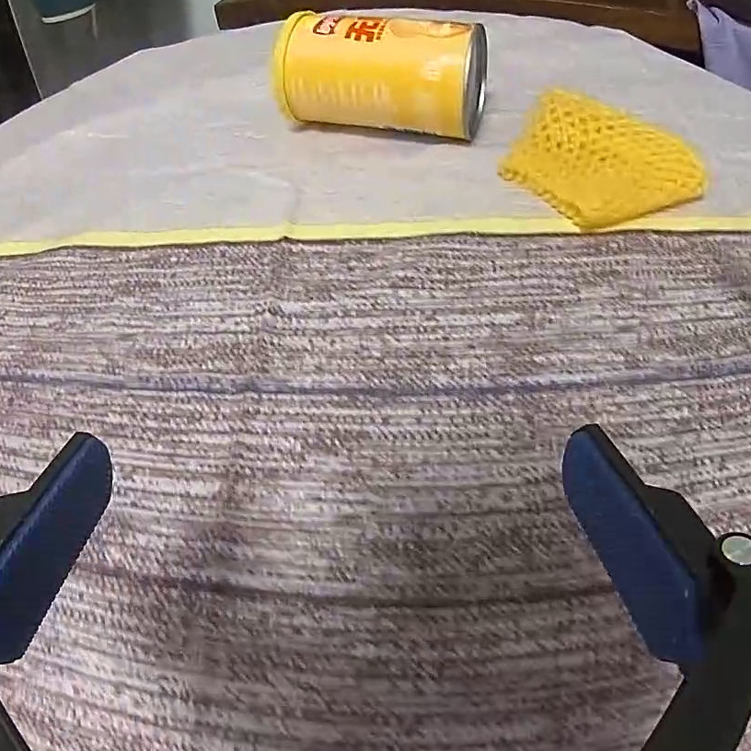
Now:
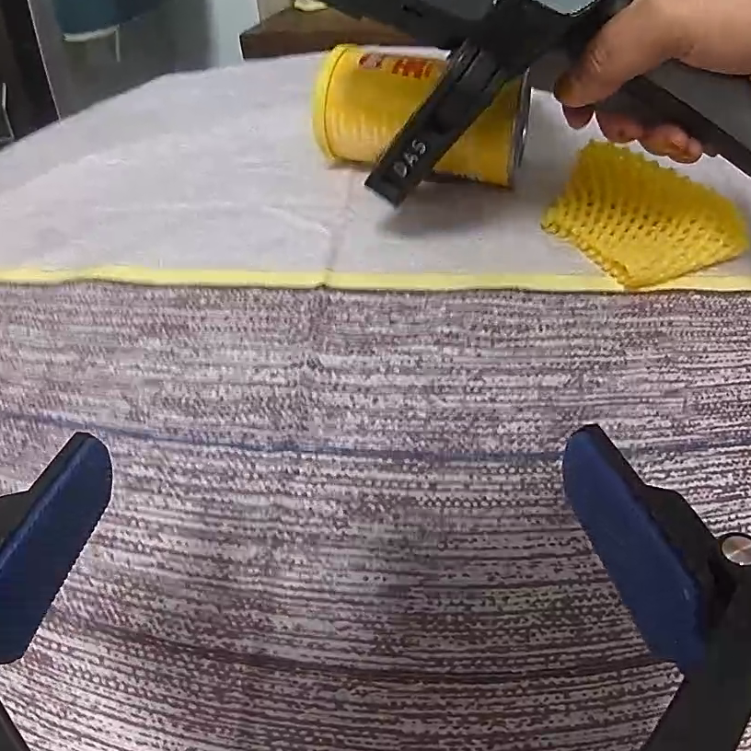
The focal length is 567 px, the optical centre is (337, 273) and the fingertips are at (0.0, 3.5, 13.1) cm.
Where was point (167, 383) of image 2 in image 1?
[140, 336]
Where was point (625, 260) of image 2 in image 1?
[580, 203]
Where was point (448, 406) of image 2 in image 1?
[402, 345]
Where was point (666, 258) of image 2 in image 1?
[622, 200]
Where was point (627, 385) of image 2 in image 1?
[579, 321]
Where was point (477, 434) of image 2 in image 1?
[429, 371]
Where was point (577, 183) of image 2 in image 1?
[534, 132]
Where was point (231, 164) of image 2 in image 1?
[200, 129]
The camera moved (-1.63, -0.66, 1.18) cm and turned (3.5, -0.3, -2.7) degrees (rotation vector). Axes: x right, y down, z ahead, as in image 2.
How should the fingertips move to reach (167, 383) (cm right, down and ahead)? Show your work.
Same point in image 1: (140, 336)
Lens distortion: too large to triangulate
Estimated depth ≈ 21.5 cm
Right of the camera ≈ -6.7 cm
Down from the camera ≈ 4.4 cm
Offset = (right, down, depth) - fingertips = (-6.7, 4.4, 21.5) - (0.0, 3.5, 13.1) = (-6.7, 0.9, 8.4) cm
Would closing now pinch that exact spot? no
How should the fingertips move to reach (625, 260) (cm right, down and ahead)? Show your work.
Same point in image 1: (580, 203)
Lens distortion: too large to triangulate
Estimated depth ≈ 23.6 cm
Right of the camera ≈ 13.2 cm
Down from the camera ≈ -0.6 cm
Offset = (right, down, depth) - fingertips = (13.2, -0.6, 23.6) - (0.0, 3.5, 13.1) = (13.2, -4.1, 10.5) cm
Would closing now pinch that exact spot? no
